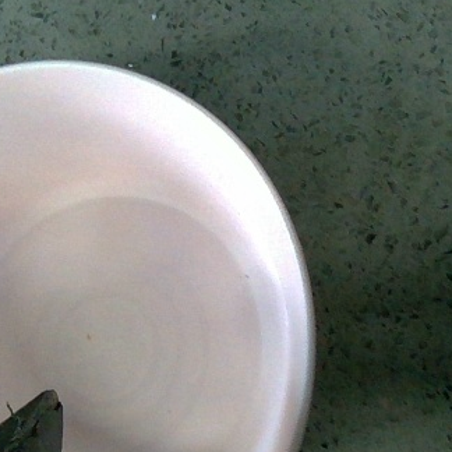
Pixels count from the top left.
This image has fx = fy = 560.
Prompt: Which direction, left or right, aligns the end effector with the bowl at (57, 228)?
Response: Left

Prompt: Forward gap along the tool axis between gripper tips and the bowl? Give it in centimeters. A rough figure will do.
Response: 7cm

